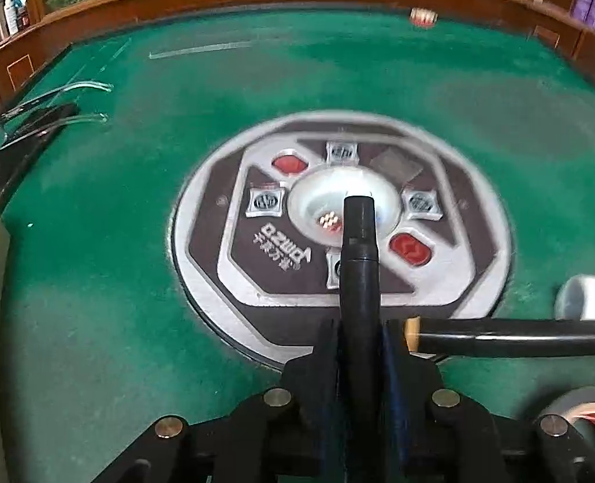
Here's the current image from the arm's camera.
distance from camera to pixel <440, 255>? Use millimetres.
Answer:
171 mm
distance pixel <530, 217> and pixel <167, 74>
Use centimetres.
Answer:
34.4 cm
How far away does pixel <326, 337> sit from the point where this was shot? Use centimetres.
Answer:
11.1 cm
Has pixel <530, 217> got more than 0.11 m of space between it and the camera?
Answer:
yes
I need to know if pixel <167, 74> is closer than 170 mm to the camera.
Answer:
no
